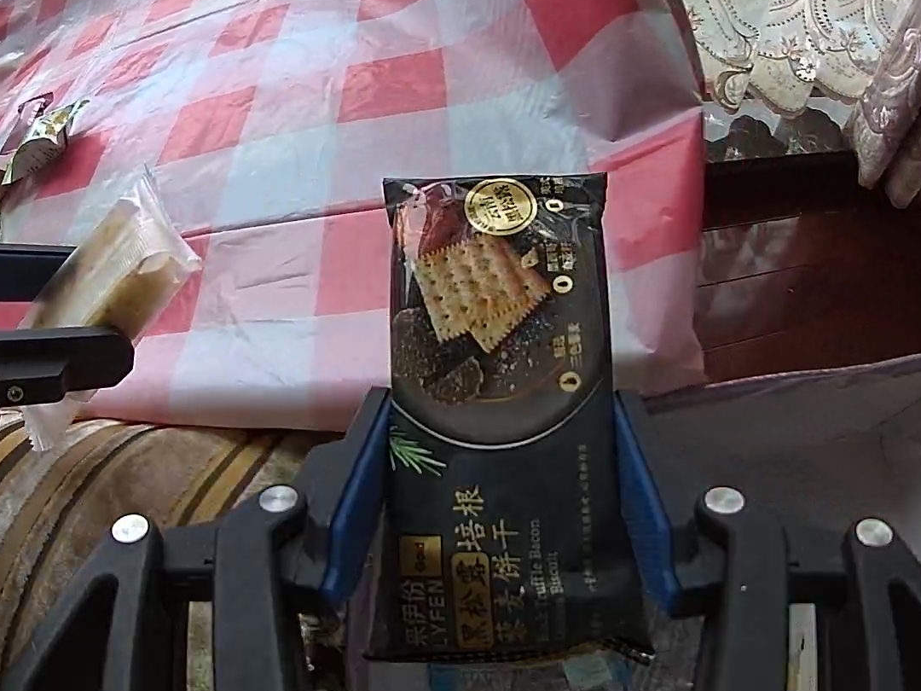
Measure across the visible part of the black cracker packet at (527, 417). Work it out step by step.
Real size ≈ 4.8 cm
Edges: (391, 421), (612, 415)
Apparent size = √((612 − 391)² + (421 − 415)²) = 221 px
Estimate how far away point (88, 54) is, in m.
0.366
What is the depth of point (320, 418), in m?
0.171
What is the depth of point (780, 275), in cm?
94.8
